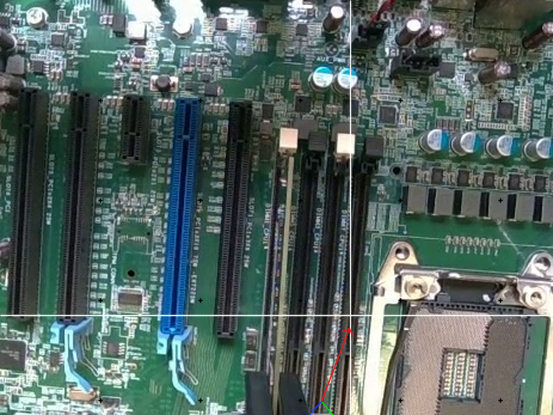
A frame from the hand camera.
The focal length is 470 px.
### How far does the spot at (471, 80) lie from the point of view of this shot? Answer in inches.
7.6 inches

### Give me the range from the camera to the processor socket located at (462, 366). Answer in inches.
7.6 inches

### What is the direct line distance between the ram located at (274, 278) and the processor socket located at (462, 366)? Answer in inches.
3.3 inches

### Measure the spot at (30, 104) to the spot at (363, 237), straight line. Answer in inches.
5.5 inches

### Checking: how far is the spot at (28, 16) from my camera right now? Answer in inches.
7.0 inches

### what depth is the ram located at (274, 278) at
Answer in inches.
7.4 inches

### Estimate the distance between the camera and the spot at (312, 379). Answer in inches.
7.4 inches

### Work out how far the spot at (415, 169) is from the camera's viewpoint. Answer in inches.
7.5 inches

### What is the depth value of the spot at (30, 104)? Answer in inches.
6.8 inches

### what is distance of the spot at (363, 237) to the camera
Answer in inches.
7.5 inches

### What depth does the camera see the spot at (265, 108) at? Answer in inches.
7.4 inches

